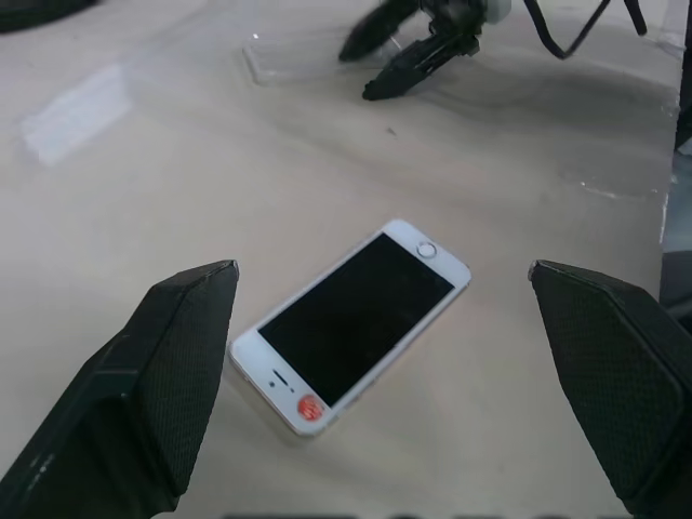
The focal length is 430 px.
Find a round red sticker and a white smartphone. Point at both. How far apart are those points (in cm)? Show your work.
Round red sticker: pixel (310, 410), depth ≈ 17.0 cm
White smartphone: pixel (325, 345), depth ≈ 18.8 cm
Difference across the image ≈ 2.3 cm
Depth difference = 18.8 − 17.0 = 1.8 cm
Straight-line distance = √(difference across the image² + depth difference²) = √(2.3² + 1.8²) = 2.9 cm
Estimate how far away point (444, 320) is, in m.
0.201
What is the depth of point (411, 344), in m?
0.193
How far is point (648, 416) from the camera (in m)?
0.063
